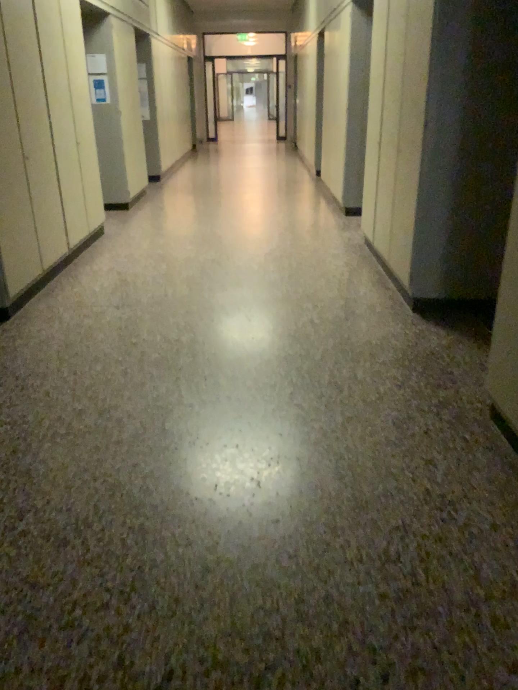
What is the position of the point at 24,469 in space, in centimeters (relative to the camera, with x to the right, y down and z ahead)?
(-93, 52, 230)

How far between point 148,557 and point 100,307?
244cm

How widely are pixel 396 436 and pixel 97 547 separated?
1.28 meters

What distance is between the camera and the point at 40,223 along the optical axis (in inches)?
166

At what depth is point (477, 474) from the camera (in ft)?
7.23

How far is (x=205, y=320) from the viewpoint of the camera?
3.72 meters

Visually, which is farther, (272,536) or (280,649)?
(272,536)

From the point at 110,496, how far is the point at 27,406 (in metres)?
0.86

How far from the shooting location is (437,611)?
1628 mm

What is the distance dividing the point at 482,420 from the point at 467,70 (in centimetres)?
199

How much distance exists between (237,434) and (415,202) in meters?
1.93

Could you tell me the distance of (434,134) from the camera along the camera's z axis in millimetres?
3369

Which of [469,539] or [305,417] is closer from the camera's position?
[469,539]

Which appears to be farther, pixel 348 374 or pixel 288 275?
pixel 288 275

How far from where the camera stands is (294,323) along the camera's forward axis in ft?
12.0

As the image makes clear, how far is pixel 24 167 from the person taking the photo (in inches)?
153

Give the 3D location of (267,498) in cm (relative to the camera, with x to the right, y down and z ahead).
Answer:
(3, 59, 210)

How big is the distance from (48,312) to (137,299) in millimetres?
607

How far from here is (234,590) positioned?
5.61ft

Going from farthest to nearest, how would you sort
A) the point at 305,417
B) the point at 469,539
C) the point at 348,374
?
the point at 348,374 > the point at 305,417 > the point at 469,539

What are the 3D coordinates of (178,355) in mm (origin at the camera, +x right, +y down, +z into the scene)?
(-446, 103, 3232)

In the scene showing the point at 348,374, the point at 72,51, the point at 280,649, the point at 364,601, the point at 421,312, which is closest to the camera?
the point at 280,649

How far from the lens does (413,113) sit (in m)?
3.56
